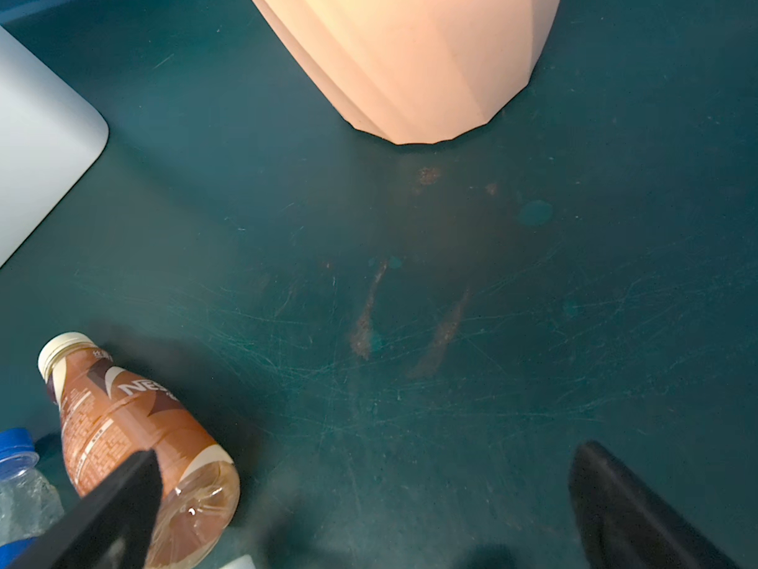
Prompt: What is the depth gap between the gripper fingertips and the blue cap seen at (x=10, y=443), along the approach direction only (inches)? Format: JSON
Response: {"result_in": 4.8}

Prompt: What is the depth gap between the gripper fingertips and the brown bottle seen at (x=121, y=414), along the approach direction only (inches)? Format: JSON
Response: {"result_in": 3.5}

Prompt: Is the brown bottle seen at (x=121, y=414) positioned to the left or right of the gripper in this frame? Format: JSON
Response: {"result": "left"}

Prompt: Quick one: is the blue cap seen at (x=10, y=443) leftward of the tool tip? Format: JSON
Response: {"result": true}

